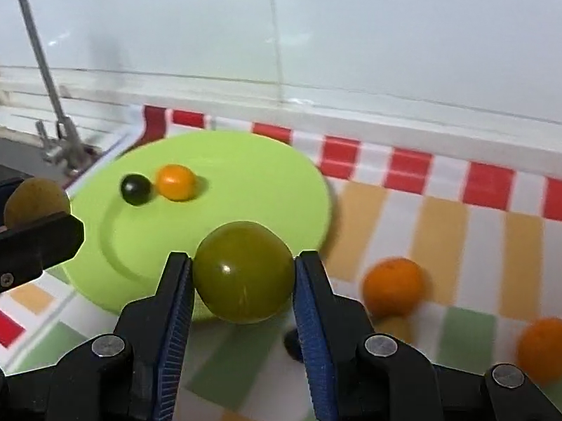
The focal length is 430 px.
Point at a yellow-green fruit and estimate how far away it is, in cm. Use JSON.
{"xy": [242, 265], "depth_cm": 10.6}
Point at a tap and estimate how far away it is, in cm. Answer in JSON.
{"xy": [67, 148], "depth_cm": 44.5}
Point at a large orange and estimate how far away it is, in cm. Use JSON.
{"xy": [546, 344], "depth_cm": 17.8}
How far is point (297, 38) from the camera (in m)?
0.374
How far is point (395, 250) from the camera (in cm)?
29.6
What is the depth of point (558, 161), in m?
0.298
